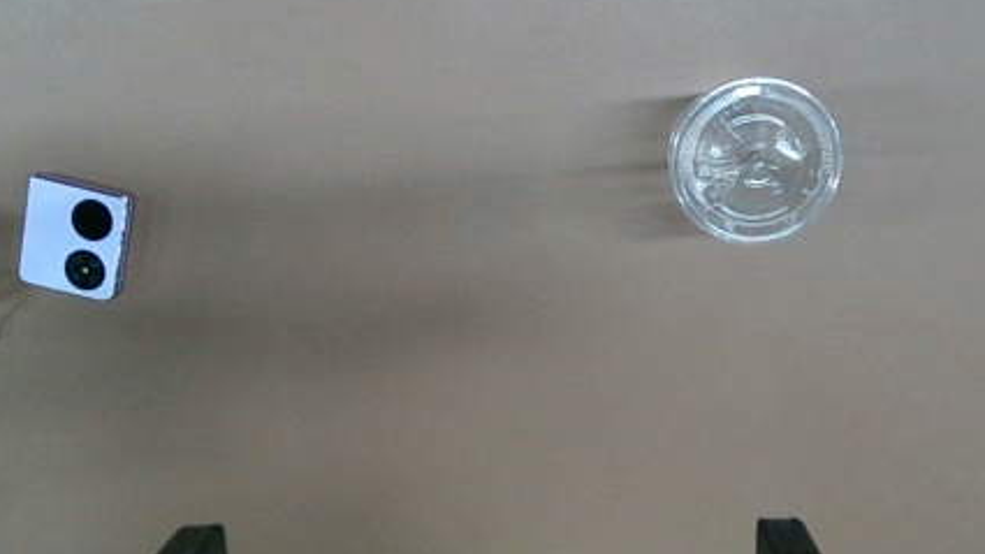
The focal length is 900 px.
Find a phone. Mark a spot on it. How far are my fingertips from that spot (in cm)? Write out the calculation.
Where the fingertips would meet: at (493, 536), depth ≈ 16.4 cm
Phone: at (75, 235), depth ≈ 66.5 cm
Ahead = object depth - fingertip depth = 66.5 - 16.4 = 50.1 cm
Right of the fingertips ≈ -34.5 cm
Down from the fingertips ≈ -4.1 cm
Distance = √(ahead² + right² + down²) = √(50.1² + (-34.5)² + (-4.1)²) = 61.0 cm
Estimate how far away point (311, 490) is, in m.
0.720
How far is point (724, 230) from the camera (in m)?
0.530
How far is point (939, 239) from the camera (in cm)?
66.1
